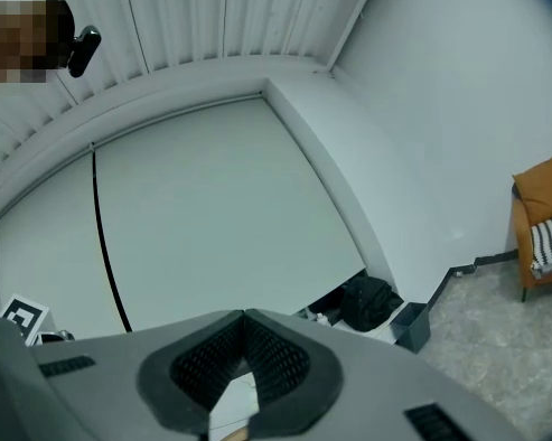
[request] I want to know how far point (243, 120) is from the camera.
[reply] 55.9 inches
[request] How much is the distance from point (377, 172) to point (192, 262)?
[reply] 64.1 inches
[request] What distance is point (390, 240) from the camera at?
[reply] 47.2 inches
